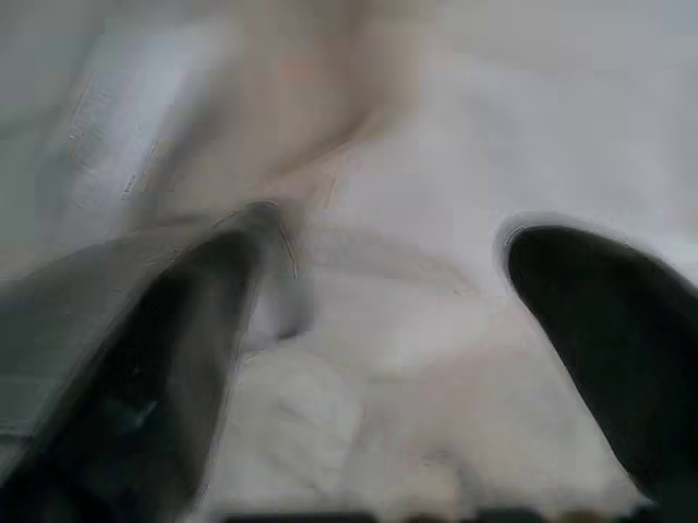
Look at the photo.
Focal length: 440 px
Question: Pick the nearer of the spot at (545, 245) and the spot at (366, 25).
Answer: The spot at (545, 245).

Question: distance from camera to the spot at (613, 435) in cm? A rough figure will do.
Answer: 8 centimetres.

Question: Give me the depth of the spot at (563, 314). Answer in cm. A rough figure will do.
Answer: 9 centimetres.

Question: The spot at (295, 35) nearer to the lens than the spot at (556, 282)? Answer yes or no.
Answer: No.

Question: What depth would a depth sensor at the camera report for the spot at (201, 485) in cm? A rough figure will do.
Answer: 7 centimetres.

